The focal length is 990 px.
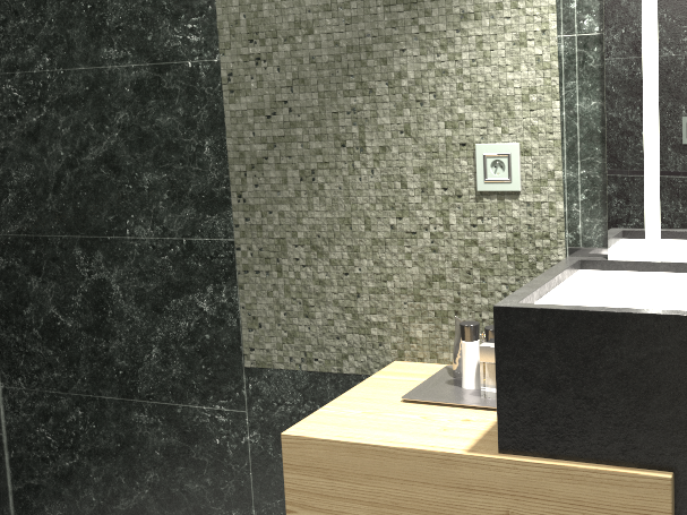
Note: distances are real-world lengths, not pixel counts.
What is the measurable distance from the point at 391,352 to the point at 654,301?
0.84 metres

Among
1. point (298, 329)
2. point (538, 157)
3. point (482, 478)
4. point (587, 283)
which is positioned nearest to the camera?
point (482, 478)

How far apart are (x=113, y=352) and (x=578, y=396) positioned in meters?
1.86

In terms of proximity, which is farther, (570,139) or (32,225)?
(32,225)

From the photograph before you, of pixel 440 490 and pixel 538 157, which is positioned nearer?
pixel 440 490

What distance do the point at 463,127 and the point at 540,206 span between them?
0.99 ft

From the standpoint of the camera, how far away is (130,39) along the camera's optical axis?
10.3 ft

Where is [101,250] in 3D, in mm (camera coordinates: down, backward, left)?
(-24, -3337, 795)

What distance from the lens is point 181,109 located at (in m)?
3.09

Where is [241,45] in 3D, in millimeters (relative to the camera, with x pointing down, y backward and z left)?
(-631, -2954, 300)

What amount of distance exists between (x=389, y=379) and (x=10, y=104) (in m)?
1.66

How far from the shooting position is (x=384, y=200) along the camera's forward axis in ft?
9.26

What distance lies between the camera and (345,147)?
285cm

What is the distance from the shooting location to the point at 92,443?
11.5 ft

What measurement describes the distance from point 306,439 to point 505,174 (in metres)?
0.89

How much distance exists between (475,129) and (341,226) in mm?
509

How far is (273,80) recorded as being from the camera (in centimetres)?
293

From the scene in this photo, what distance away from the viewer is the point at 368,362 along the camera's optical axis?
2.94 m

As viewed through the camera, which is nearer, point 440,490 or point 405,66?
point 440,490

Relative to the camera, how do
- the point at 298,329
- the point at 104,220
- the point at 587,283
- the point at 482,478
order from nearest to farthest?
the point at 482,478 < the point at 587,283 < the point at 298,329 < the point at 104,220

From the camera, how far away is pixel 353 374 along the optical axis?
2.97 metres

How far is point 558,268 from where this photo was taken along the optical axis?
2.43 metres

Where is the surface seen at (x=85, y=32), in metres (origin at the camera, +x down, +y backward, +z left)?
(-0.72, -3.21, 0.82)
